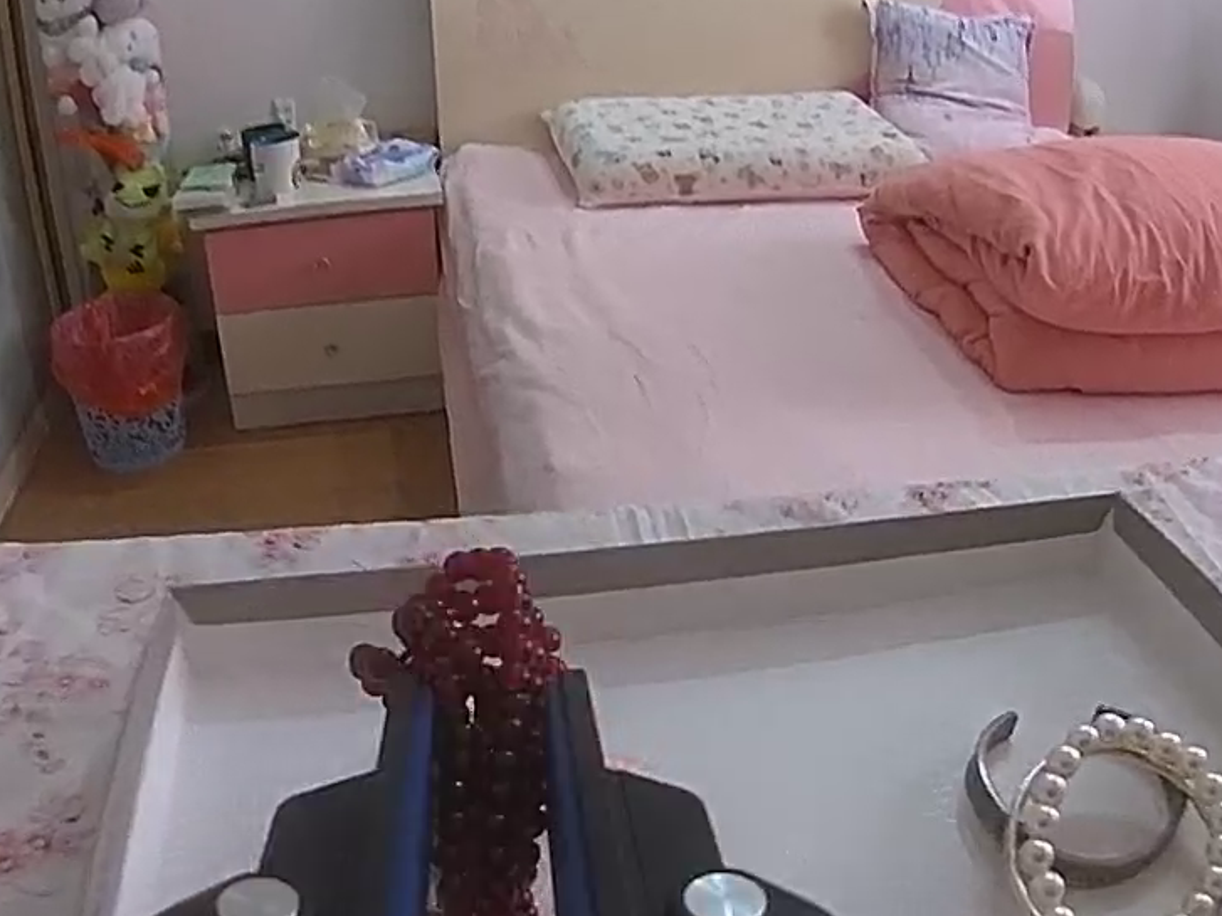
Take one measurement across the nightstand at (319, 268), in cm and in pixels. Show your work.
Physical span: about 46.1 cm
Opposite edges: (310, 183), (336, 417)
Span in the image = sqrt((336 - 310)^2 + (417 - 183)^2) = 235 px
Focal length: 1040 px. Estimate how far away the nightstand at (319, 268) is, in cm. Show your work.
Depth = focal length * physical span / span in the image = 1040 * 46.1 / 235 = 204.0 cm
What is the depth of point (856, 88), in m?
2.07
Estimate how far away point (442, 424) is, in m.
2.00
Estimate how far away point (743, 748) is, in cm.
27.6
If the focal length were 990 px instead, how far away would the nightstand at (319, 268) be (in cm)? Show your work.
Depth = focal length * physical span / span in the image = 990 * 46.1 / 235 = 194.2 cm
